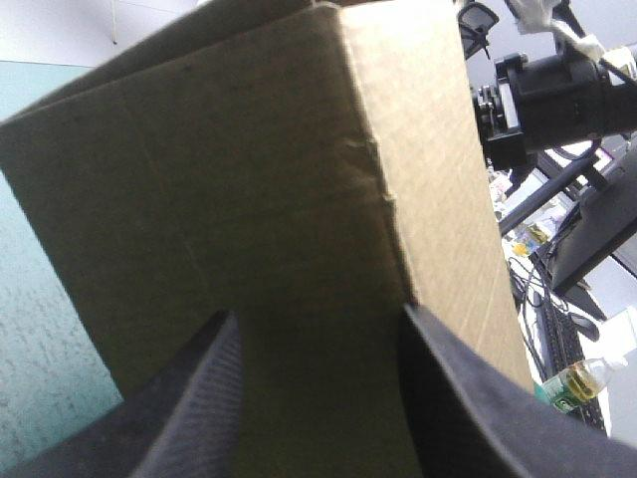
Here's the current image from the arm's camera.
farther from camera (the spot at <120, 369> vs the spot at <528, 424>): The spot at <120, 369>
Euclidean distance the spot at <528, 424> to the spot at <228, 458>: 63 mm
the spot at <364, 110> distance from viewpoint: 104 mm
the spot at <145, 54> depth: 114 mm
